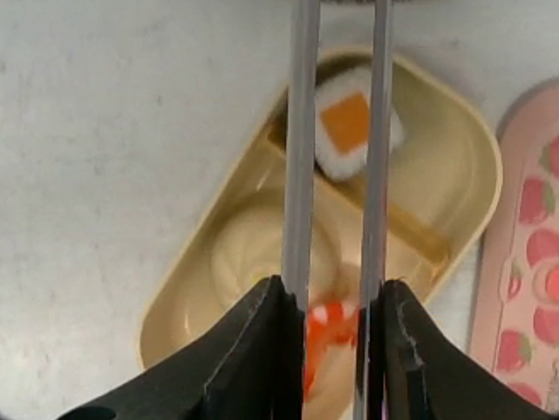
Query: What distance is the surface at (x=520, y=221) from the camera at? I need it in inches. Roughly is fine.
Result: 12 inches
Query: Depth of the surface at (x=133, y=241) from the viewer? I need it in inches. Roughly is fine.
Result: 14 inches
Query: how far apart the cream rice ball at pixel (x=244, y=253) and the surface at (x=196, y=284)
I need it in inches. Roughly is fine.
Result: 2 inches
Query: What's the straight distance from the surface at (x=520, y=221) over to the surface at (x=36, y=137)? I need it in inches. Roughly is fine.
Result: 9 inches
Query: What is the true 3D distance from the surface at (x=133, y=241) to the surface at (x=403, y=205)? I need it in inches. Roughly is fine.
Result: 5 inches
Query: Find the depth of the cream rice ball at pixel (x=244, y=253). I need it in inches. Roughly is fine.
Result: 12 inches
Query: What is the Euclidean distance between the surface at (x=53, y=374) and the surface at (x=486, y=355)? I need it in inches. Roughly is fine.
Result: 9 inches
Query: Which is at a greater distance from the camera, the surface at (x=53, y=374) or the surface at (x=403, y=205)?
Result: the surface at (x=53, y=374)
